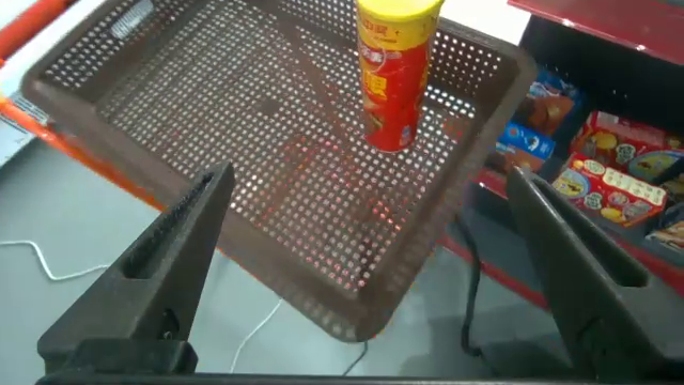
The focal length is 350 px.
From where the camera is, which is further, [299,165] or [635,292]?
[299,165]

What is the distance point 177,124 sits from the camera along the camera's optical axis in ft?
1.58

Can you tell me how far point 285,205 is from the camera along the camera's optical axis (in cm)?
43.0

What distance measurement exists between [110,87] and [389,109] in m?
0.40

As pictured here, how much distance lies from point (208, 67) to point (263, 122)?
0.419 feet

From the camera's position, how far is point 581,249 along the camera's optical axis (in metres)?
0.09

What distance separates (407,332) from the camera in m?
1.24

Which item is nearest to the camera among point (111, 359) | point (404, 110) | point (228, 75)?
point (111, 359)

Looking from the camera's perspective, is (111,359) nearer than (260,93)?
Yes

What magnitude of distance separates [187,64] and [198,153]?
0.15 meters

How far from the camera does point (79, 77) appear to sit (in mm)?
452

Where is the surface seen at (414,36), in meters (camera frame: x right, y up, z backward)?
(0.055, 0.121, -0.266)

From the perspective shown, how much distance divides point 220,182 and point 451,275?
1284mm

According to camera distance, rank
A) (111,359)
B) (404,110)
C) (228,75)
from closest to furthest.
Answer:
(111,359), (404,110), (228,75)

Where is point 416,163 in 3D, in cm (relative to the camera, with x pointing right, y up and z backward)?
(9.0, 4.0, -42.2)

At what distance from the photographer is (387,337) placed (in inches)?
48.18

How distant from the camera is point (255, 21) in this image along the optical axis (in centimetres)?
51.5

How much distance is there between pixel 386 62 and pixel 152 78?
381mm

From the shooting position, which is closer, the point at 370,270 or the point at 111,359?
the point at 111,359

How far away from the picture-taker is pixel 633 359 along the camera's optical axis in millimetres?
71

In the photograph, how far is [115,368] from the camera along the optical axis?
0.06 metres

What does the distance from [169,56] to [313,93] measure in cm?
23.2

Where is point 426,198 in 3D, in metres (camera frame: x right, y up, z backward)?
(0.099, -0.002, -0.405)
